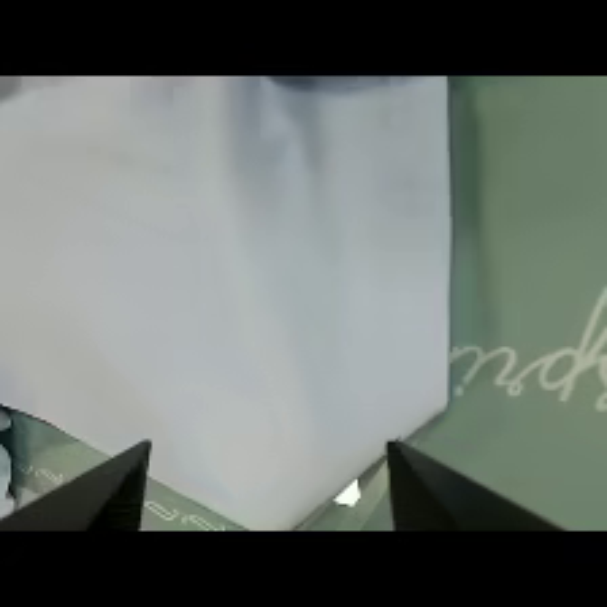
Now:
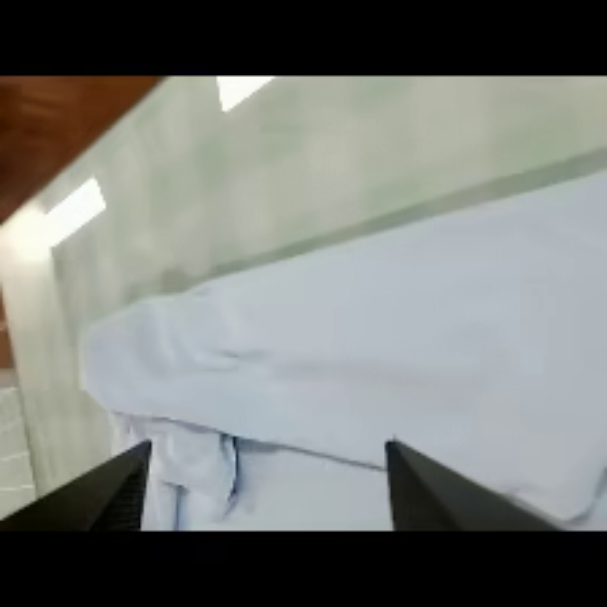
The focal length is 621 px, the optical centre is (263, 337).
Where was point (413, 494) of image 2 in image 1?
on the gripper
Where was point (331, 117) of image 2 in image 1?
out of view
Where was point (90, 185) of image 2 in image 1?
out of view
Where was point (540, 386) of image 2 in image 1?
out of view
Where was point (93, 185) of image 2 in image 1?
out of view
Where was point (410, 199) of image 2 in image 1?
out of view
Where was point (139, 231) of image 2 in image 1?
out of view
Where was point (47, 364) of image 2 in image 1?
out of view
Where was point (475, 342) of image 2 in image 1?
out of view
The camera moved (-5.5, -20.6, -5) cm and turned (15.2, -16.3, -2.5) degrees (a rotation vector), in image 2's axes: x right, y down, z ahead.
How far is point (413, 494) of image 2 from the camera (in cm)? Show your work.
Match in image 1: it moves with the camera, so can't triangulate
Depth by eye ~ 17.1 cm
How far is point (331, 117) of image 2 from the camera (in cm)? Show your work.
Match in image 1: out of view, so can't triangulate
Depth by eye ~ 35.3 cm
